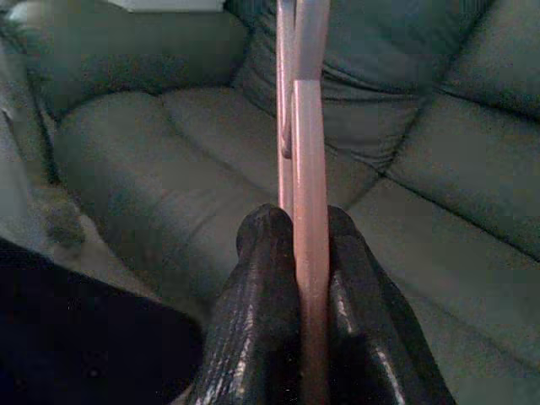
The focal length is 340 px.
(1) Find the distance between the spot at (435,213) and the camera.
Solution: 27.2 inches.
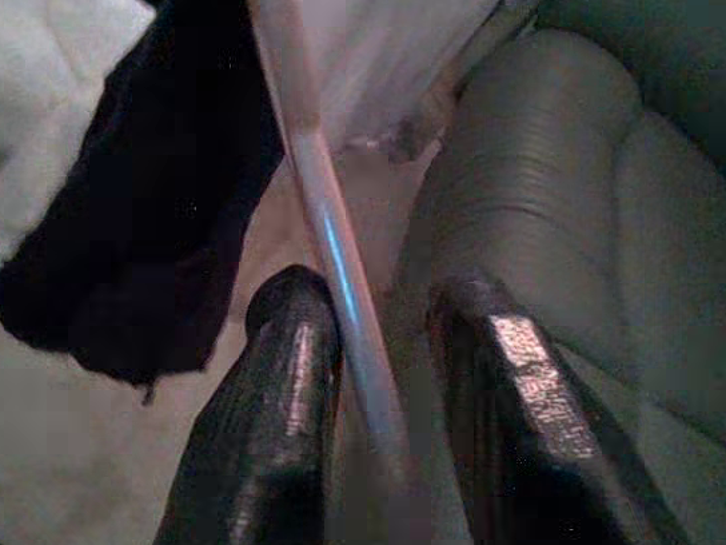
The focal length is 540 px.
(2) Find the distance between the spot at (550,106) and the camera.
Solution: 29.6 inches.
